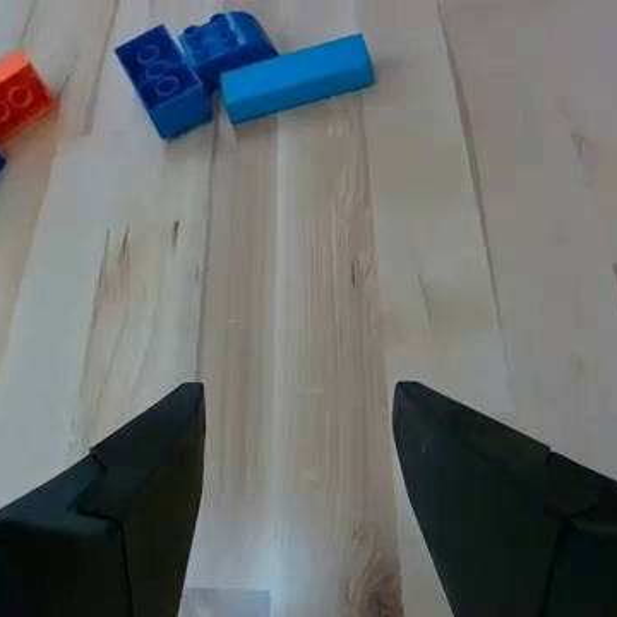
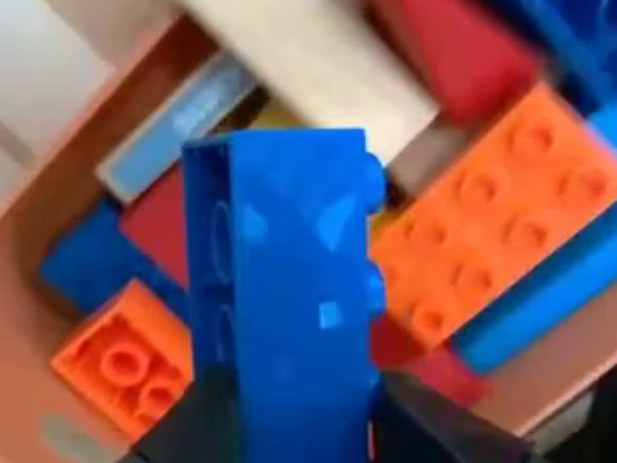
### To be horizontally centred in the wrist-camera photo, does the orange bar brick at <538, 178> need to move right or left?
left

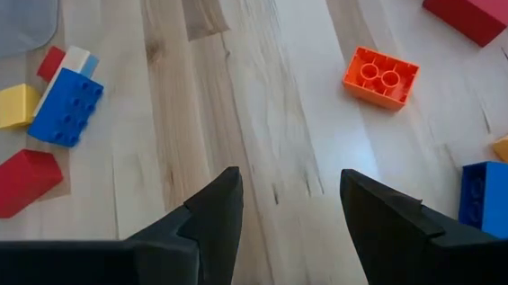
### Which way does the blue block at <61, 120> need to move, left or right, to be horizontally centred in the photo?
right

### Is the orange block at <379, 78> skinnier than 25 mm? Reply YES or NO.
NO

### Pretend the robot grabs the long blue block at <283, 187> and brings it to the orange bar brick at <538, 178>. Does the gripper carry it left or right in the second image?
right

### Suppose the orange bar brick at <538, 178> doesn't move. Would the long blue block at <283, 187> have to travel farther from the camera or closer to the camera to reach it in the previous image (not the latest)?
farther

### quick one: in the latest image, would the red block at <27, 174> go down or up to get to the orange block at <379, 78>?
up

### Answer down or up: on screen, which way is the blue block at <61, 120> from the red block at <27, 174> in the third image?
up

